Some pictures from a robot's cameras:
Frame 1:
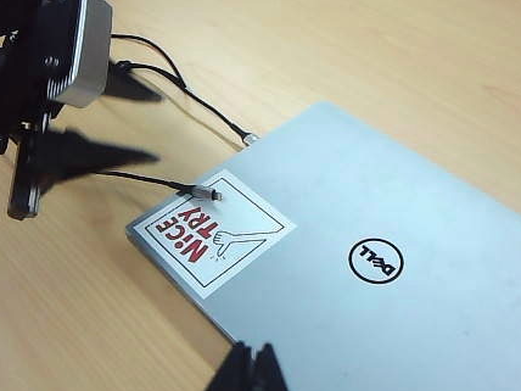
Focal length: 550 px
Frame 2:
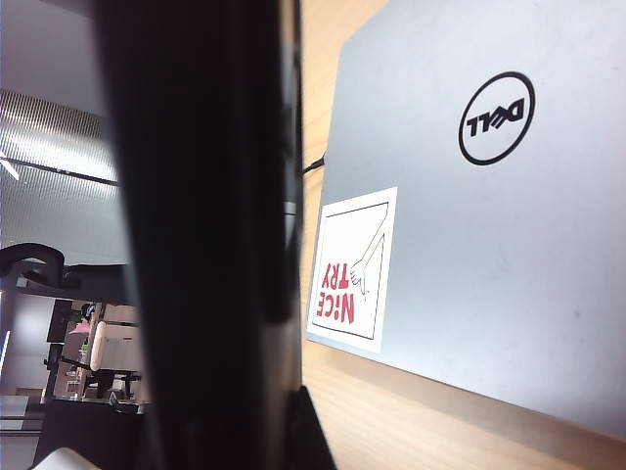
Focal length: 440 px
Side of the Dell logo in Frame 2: right.
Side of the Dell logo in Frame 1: right.
